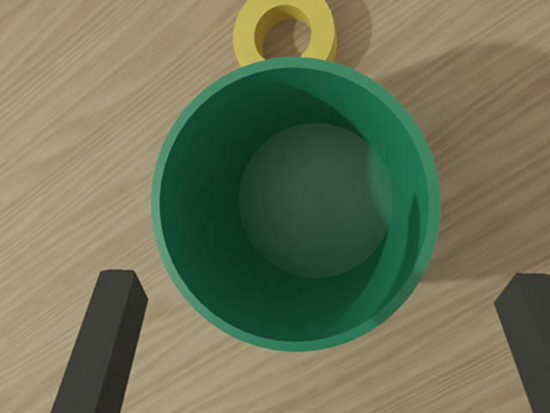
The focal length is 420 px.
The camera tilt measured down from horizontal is 77°.
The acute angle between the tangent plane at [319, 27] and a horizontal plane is 0°.
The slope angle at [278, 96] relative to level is 85°.
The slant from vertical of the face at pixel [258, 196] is 90°.
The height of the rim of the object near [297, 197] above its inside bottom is 8 centimeters.
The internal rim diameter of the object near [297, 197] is 11 centimeters.
